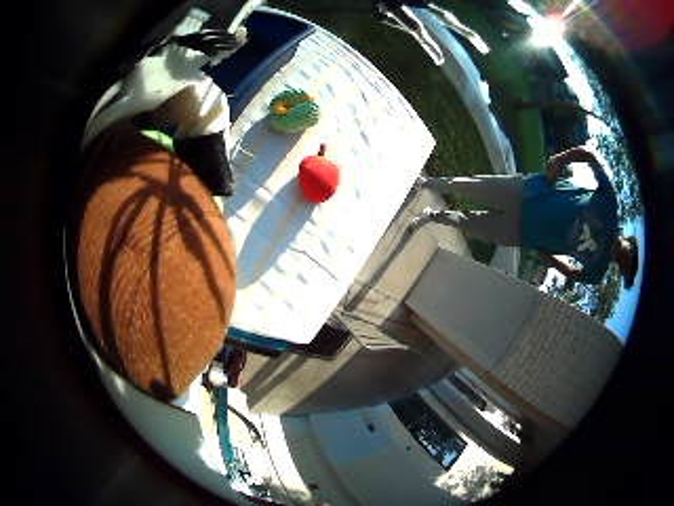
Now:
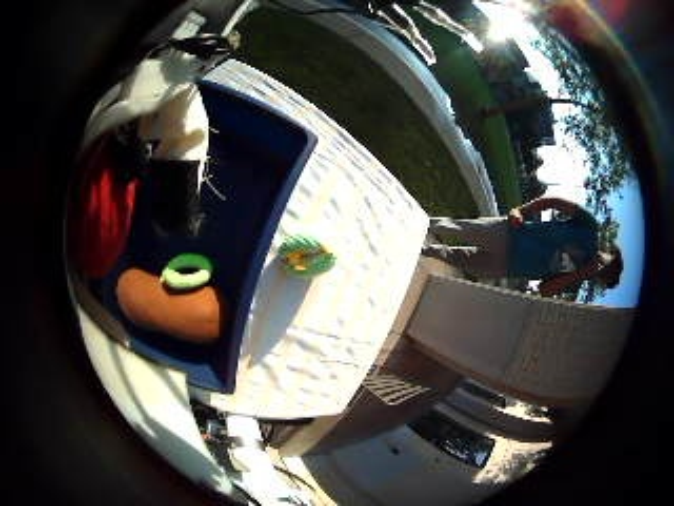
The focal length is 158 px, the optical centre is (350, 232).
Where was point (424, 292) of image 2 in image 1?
[429, 263]
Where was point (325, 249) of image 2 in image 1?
[308, 97]
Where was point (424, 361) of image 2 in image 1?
[417, 339]
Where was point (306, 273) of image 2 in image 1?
[288, 120]
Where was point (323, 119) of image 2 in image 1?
[331, 38]
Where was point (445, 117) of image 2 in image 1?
[477, 98]
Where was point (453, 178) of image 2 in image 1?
[478, 155]
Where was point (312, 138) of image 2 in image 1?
[311, 29]
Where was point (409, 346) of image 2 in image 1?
[407, 318]
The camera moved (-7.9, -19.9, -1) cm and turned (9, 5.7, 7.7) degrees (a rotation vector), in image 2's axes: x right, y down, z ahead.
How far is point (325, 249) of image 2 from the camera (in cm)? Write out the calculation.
Same point in image 1: (308, 97)
Lens distortion: too large to triangulate
Estimated depth ≈ 23.6 cm
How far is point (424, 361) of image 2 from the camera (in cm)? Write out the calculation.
Same point in image 1: (417, 339)
Lens distortion: too large to triangulate
Estimated depth ≈ 195.3 cm
